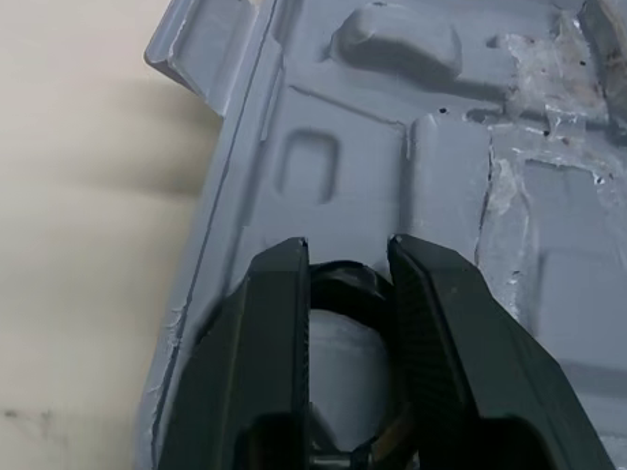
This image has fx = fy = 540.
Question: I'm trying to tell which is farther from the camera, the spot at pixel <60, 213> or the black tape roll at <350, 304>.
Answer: The spot at pixel <60, 213>.

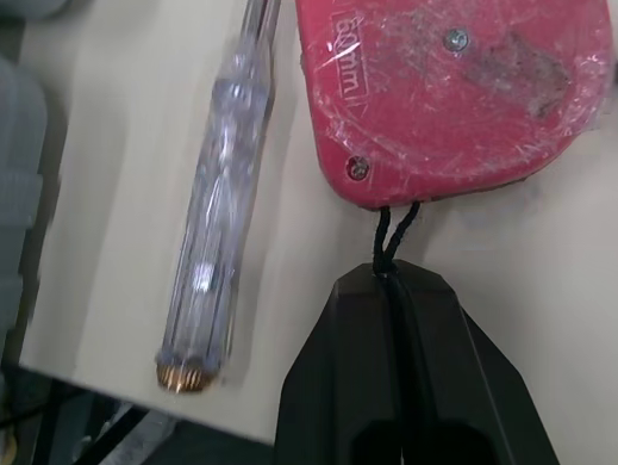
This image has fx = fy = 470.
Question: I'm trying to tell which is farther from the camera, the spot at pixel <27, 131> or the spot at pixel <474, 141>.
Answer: The spot at pixel <27, 131>.

